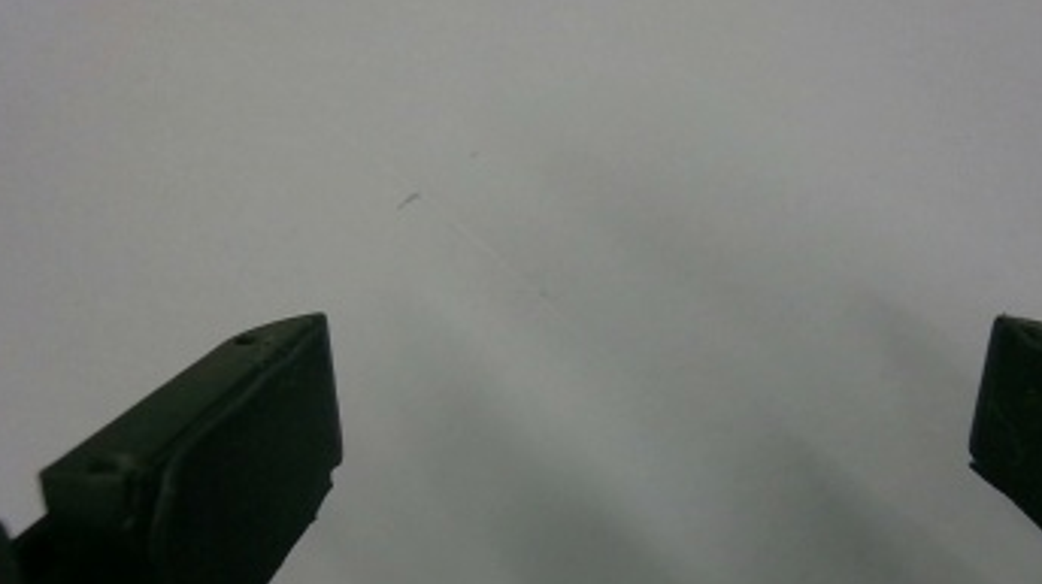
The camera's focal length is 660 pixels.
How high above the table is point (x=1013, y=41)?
0.0 centimetres
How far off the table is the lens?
12.9 centimetres
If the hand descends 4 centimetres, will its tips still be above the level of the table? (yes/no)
no
